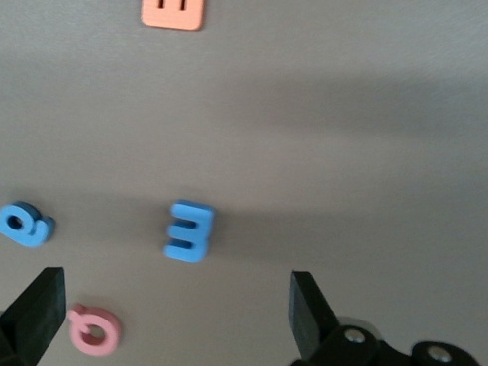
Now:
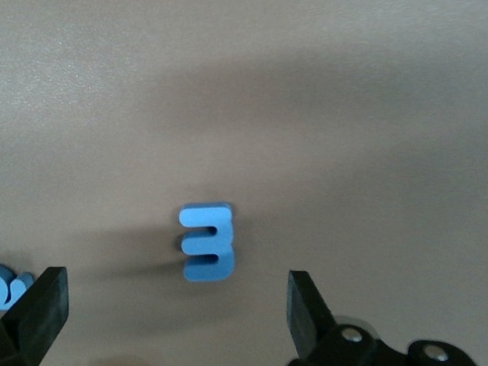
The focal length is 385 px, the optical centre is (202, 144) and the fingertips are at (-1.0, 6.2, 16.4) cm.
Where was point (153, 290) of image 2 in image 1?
[138, 256]
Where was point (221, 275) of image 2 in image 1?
[193, 258]
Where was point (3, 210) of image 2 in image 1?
[43, 166]
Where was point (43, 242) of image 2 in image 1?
[66, 198]
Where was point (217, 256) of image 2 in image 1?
[193, 244]
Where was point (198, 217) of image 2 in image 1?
[185, 211]
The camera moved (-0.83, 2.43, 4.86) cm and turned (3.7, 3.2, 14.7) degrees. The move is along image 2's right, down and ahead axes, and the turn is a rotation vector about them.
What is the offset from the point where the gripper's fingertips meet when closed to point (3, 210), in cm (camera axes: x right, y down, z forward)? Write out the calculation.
Same point in image 1: (43, 166)
Lens distortion: small
Corrected for the turn = (43, 166) rotated by (-3.7, -3.2, -14.7) degrees = (30, 236)
Disparity in x = 30 - 3 = 27 px
Pixels from centre = 30 - 202 = -172 px
Depth = (focal length · move right - pixels from centre · move ahead) / disparity = (385 · (-0.83) - (-172) · 4.86) / 27 = (-319.55 - (-835.92)) / 27 = 516.37 / 27 = 19.1 cm
Right of the camera = (x - centre x) · depth / focal length = (3 - 202) · 19.1 / 385 = -9.9 cm
Down from the camera = (y - centre y) · depth / focal length = (210 - 144) · 19.1 / 385 = 3.3 cm
Offset = (right, down, depth) - fingertips = (-9.9, 3.3, 19.1) - (-1.0, 6.2, 16.4) = (-8.9, -2.9, 2.7) cm
Between the fingers? no
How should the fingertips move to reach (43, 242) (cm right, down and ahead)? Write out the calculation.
Same point in image 1: (66, 198)
Lens distortion: small
Corrected for the turn = (66, 198) rotated by (-3.7, -3.2, -14.7) degrees = (62, 262)
Disparity in y = 262 - 242 = 20 px
Pixels from centre = 262 - 144 = 118 px
Depth = (focal length · move down - pixels from centre · move ahead) / disparity = (385 · 2.43 - 118 · 4.86) / 20 = (935.55 - 573.48) / 20 = 362.07 / 20 = 18.1 cm
Right of the camera = (x - centre x) · depth / focal length = (43 - 202) · 18.1 / 385 = -7.5 cm
Down from the camera = (y - centre y) · depth / focal length = (242 - 144) · 18.1 / 385 = 4.6 cm
Offset = (right, down, depth) - fingertips = (-7.5, 4.6, 18.1) - (-1.0, 6.2, 16.4) = (-6.5, -1.6, 1.7) cm
Between the fingers? no
